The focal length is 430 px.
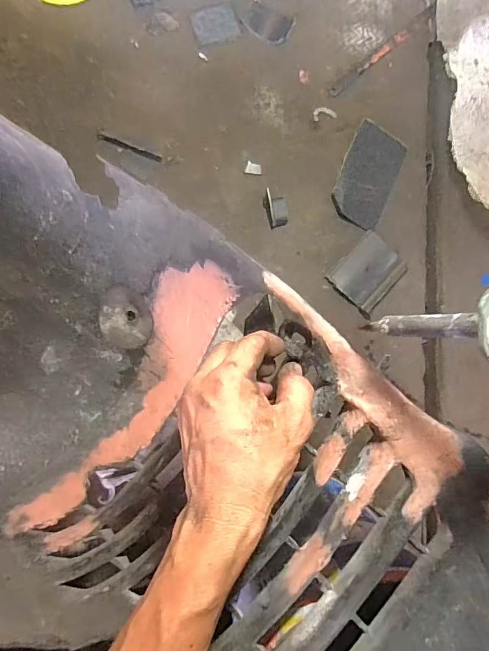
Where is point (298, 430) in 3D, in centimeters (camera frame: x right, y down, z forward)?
(3.3, 6.5, 26.7)

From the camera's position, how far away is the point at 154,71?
49.6 cm

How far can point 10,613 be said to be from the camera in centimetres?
28.0

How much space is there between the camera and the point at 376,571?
0.858 feet

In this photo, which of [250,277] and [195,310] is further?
[195,310]

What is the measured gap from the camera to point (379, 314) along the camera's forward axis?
1.638ft

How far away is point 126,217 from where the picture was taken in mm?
374

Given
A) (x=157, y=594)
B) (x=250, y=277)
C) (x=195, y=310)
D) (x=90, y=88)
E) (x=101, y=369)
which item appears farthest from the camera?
(x=90, y=88)

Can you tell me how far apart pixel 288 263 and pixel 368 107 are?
0.710 feet

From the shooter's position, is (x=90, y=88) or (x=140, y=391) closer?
(x=140, y=391)

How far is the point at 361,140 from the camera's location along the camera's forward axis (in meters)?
0.51

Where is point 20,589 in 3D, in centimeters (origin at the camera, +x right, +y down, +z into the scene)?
(-15.6, 18.4, 30.0)

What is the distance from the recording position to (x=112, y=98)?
1.597ft

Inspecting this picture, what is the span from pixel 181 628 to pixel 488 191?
50.7cm

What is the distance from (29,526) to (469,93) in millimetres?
632

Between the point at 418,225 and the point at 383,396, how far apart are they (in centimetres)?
31.6

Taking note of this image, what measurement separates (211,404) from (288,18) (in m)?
0.48

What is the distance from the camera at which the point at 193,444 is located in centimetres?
26.7

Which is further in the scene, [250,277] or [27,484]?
[27,484]

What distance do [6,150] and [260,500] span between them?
381 millimetres

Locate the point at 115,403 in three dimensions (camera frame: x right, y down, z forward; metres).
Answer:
(-0.124, 0.075, 0.415)

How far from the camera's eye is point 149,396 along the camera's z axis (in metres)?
0.40

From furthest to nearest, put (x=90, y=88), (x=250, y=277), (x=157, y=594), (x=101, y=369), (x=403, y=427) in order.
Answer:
(x=90, y=88) → (x=101, y=369) → (x=250, y=277) → (x=403, y=427) → (x=157, y=594)
